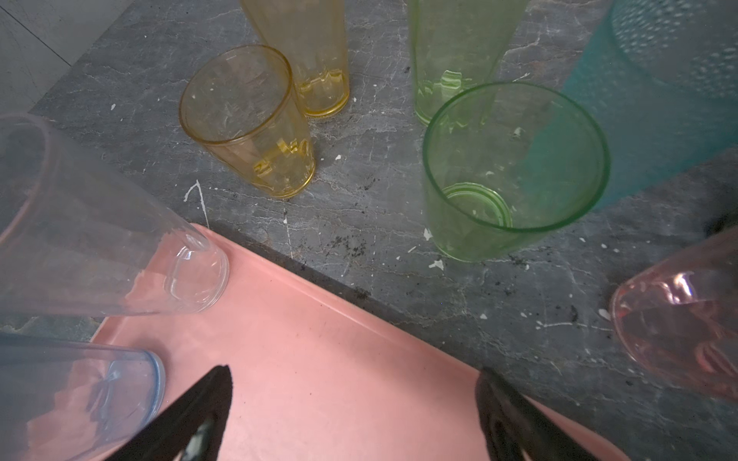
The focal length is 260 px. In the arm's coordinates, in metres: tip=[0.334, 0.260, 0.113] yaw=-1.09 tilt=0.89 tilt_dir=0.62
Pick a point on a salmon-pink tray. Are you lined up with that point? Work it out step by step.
Salmon-pink tray: pixel (344, 389)
Going straight down, the gripper lands at: (372, 363)
Gap right in the image ≈ -0.020 m
Gap up in the image ≈ -0.015 m
Image right, in the arm's axes = (cos(yaw), sin(yaw)) = (cos(-1.09), sin(-1.09)) = (0.462, -0.887)
Image up, in the arm's axes = (-sin(yaw), cos(yaw)) = (0.887, 0.462)
Move = gap right × image right + gap up × image up = -0.020 × (0.462, -0.887) + (-0.015) × (0.887, 0.462) = (-0.023, 0.011) m
Goal = tip + move = (0.334, 0.260) + (-0.023, 0.011) = (0.311, 0.271) m
Length of the move = √((-0.023)² + 0.011²) = 0.025 m
Lined up (within 0.02 m)? 0.025 ≥ 0.02, so no
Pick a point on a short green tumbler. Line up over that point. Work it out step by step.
Short green tumbler: pixel (488, 208)
Going straight down, the gripper lands at: (372, 363)
Gap right in the image ≈ 0.098 m
Gap up in the image ≈ 0.107 m
Image right, in the arm's axes = (cos(yaw), sin(yaw)) = (cos(-1.09), sin(-1.09)) = (0.462, -0.887)
Image up, in the arm's axes = (-sin(yaw), cos(yaw)) = (0.887, 0.462)
Move = gap right × image right + gap up × image up = 0.098 × (0.462, -0.887) + 0.107 × (0.887, 0.462) = (0.140, -0.037) m
Goal = tip + move = (0.334, 0.260) + (0.140, -0.037) = (0.474, 0.223) m
Length of the move = √(0.140² + (-0.037)²) = 0.145 m
Lined up already (within 0.02 m)? 0.145 ≥ 0.02, so no
